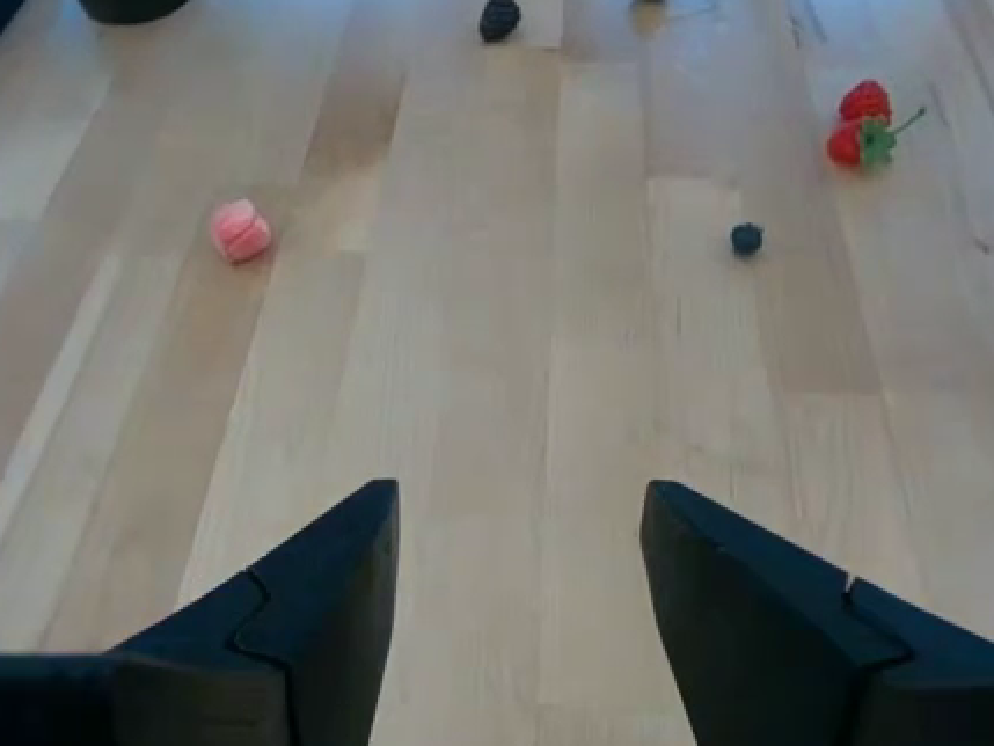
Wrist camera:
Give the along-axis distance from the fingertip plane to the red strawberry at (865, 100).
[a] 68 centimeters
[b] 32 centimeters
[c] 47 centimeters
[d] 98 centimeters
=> b
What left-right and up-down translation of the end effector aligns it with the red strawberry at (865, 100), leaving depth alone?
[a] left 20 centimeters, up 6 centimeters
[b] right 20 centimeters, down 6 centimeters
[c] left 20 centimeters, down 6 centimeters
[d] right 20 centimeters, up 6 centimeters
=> d
